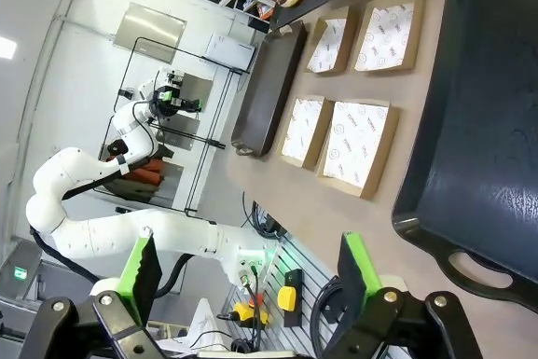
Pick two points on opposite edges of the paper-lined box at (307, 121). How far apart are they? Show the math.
Physical size: about 14.7 cm
Edge pixels: (293, 164), (316, 96)
Size in the image = sqrt((316 - 293)^2 + (164 - 96)^2) = 72 px
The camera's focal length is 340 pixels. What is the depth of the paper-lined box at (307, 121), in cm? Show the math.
Depth = focal length * physical size / size in the image = 340 * 14.7 / 72 = 69.4 cm
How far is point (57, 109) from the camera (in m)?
3.668
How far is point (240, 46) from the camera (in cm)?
426.5
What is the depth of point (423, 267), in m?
0.350
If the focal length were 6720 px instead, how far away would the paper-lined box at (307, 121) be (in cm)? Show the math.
Depth = focal length * physical size / size in the image = 6720 * 14.7 / 72 = 1372.0 cm
